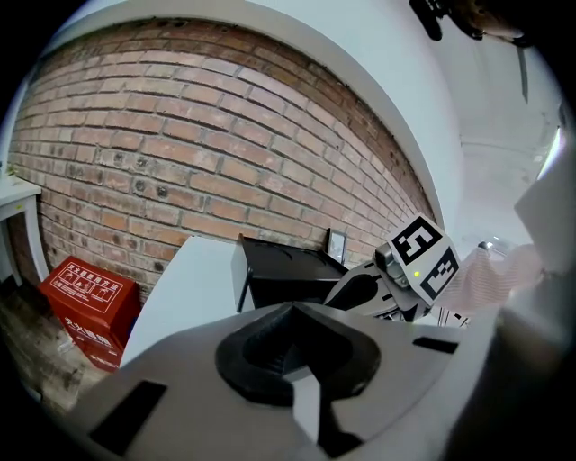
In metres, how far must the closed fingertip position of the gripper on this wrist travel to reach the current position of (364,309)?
0.10

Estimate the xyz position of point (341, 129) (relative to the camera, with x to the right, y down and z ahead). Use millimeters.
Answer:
(196, -383, 419)

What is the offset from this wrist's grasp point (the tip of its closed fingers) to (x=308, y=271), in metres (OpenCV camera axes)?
(0.029, 0.024, 0.143)

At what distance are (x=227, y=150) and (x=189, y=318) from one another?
0.39 metres

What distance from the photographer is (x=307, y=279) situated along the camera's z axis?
22.1 centimetres

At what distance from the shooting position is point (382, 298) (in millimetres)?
139

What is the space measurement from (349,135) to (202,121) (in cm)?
50.7

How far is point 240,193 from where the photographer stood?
14.66 inches

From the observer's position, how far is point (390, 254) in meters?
0.15

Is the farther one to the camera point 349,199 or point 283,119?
point 349,199

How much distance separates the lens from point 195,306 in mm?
161

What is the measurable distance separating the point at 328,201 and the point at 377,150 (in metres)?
0.37

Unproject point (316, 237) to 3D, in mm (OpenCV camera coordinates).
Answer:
(107, 24, 525)

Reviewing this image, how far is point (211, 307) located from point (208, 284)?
55 mm

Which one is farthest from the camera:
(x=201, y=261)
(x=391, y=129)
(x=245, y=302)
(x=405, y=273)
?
(x=391, y=129)

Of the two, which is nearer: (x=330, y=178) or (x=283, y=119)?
(x=283, y=119)

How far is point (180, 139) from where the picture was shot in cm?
26.1

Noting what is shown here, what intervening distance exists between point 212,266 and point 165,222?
0.22m

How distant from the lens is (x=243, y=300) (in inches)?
6.97

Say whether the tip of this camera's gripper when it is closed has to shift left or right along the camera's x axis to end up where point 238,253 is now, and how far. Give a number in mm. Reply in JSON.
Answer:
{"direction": "left", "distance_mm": 102}

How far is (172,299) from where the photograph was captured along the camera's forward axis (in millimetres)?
150

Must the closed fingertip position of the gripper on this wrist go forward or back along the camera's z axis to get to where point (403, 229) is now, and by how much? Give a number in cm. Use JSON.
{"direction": "forward", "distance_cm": 3.3}

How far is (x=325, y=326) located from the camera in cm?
6.6

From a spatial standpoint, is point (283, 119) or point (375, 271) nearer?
point (375, 271)

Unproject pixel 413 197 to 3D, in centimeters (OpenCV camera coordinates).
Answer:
(90.6, -24.5, 76.9)

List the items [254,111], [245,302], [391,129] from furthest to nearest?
[391,129]
[254,111]
[245,302]

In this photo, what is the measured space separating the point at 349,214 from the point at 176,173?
0.63 metres
